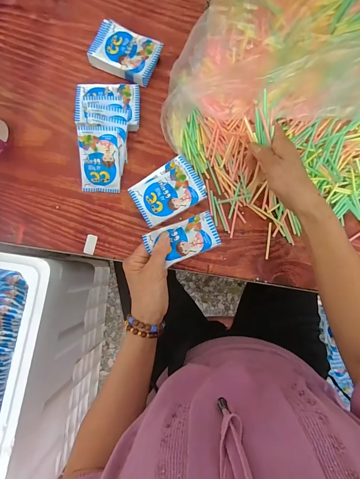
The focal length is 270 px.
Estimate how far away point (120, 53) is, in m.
0.45
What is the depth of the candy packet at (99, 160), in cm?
43.7
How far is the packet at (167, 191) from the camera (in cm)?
42.7
